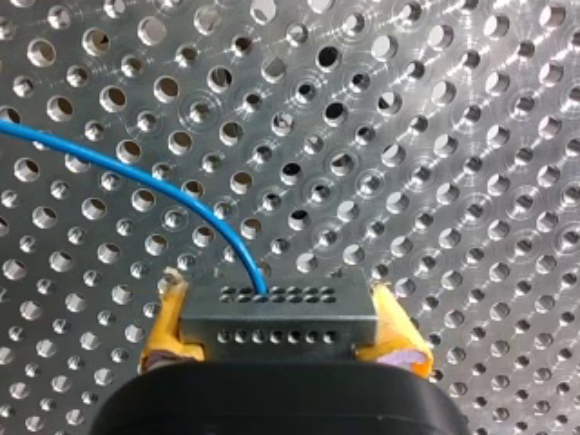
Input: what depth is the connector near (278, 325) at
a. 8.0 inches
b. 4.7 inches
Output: b. 4.7 inches
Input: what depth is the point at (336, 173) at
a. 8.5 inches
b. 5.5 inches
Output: a. 8.5 inches
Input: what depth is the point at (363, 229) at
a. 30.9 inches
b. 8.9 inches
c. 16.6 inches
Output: b. 8.9 inches
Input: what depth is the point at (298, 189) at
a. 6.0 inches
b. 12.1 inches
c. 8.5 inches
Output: c. 8.5 inches
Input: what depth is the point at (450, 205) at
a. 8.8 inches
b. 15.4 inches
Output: a. 8.8 inches
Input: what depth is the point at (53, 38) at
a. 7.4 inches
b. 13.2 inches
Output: a. 7.4 inches
